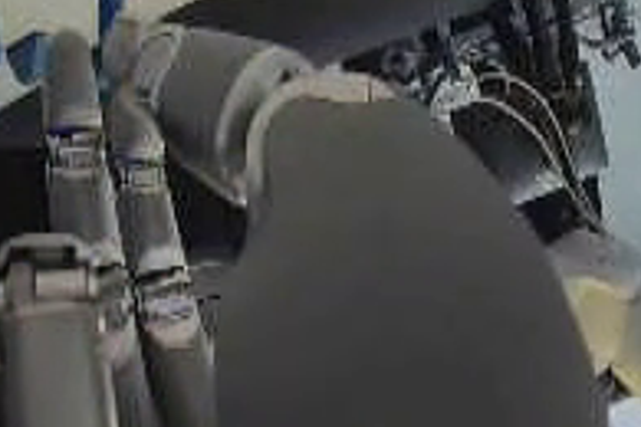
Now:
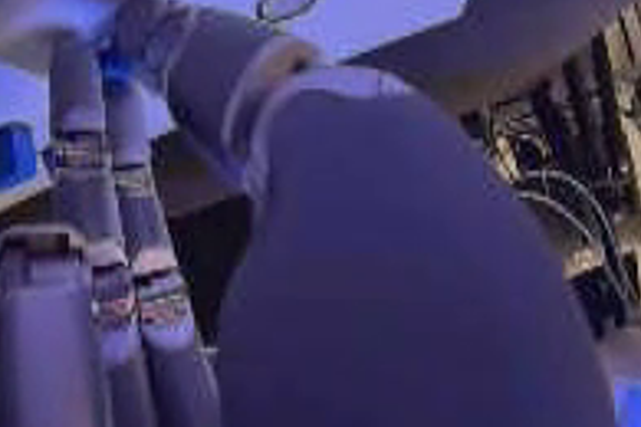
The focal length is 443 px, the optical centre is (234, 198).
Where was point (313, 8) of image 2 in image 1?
out of view
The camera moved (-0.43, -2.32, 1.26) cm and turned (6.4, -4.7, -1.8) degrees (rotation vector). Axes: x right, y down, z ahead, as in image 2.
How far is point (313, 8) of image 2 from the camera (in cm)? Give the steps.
In image 1: out of view, so can't triangulate
Depth ≈ 15.4 cm
